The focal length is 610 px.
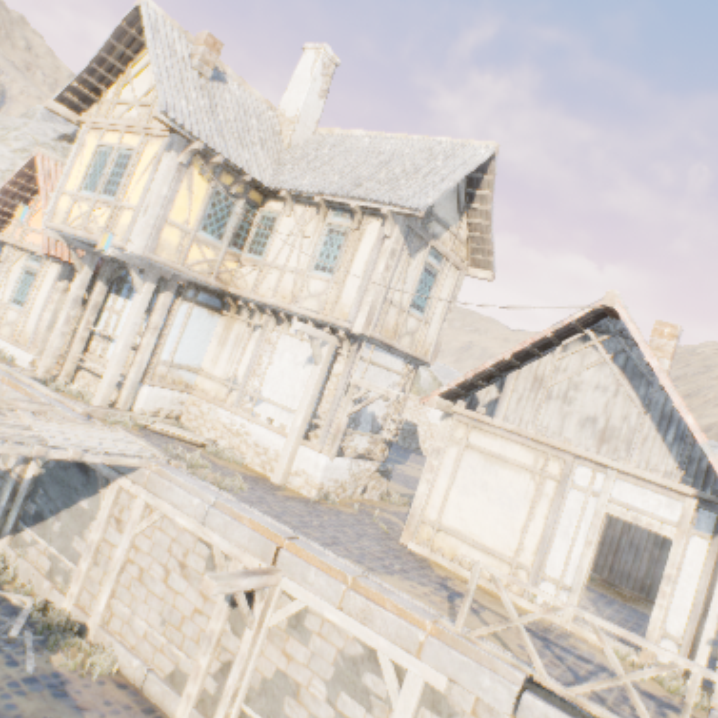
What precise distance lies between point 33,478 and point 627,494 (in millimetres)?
12493

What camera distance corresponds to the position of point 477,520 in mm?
12347

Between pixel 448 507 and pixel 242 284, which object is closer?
pixel 448 507

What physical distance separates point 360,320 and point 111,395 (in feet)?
21.4

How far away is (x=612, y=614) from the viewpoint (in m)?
13.2

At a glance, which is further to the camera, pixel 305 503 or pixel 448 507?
pixel 305 503

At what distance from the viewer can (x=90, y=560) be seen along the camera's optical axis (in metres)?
12.7

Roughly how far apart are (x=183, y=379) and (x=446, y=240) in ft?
27.0

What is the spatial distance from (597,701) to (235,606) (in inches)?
229

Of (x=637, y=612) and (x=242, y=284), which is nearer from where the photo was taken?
(x=637, y=612)

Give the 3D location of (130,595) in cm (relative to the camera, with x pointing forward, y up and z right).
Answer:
(1203, -435, -419)

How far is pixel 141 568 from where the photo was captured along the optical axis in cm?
1202

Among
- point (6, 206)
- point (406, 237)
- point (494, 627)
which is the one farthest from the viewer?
point (6, 206)

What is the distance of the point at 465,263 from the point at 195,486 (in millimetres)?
10048

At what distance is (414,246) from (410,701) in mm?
10048

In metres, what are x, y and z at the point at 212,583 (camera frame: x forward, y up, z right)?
(8.96, -3.12, -2.01)

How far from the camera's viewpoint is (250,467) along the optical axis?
1566 centimetres

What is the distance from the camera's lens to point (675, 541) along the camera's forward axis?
10.3m

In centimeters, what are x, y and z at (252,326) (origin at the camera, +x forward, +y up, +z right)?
(1693, 94, -284)

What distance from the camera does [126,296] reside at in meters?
17.6

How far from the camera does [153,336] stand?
52.9 ft

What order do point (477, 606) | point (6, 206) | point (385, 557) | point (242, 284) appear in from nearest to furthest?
1. point (477, 606)
2. point (385, 557)
3. point (242, 284)
4. point (6, 206)

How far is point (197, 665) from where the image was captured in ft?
35.1
